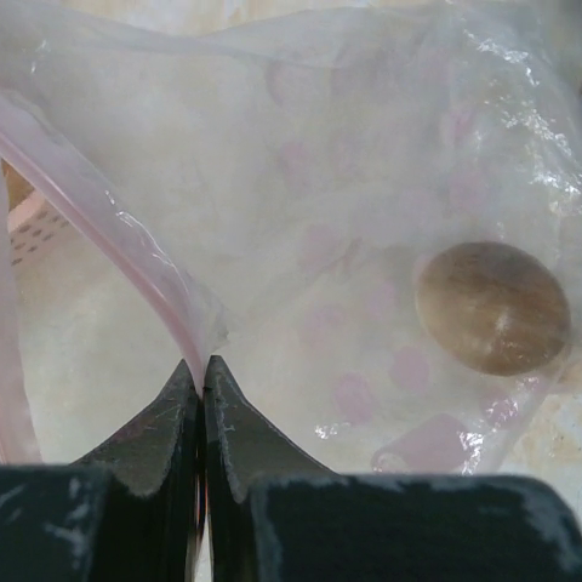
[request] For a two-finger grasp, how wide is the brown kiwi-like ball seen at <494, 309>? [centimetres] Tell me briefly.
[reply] In reality, the brown kiwi-like ball seen at <494, 309> is 8.8 cm wide.
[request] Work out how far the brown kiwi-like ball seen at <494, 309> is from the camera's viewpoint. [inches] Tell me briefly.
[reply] The z-distance from the camera to the brown kiwi-like ball seen at <494, 309> is 12.5 in.
